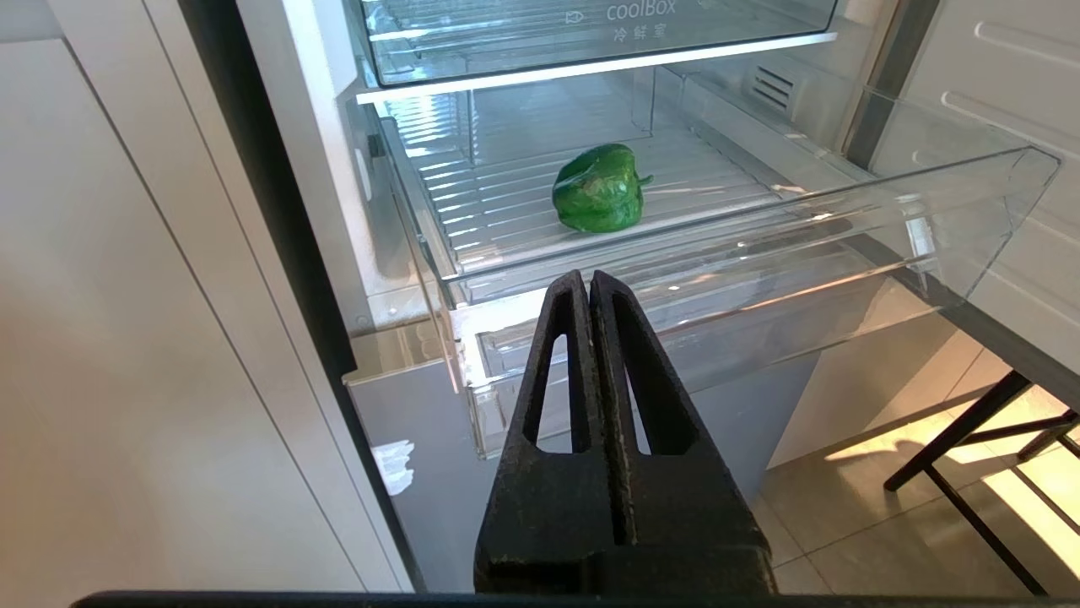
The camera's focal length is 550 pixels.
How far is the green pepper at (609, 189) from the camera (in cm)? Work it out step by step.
Physical size ≈ 8.5 cm
Opposite edges: (558, 174), (643, 199)
Apparent size = √((643 − 558)² + (199 − 174)²) = 89 px
Depth = focal length × physical size / apparent size = 550 × 8.5 / 89 = 52.5 cm
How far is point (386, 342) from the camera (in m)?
0.508
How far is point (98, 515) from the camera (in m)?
0.557
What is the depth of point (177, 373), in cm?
49.4
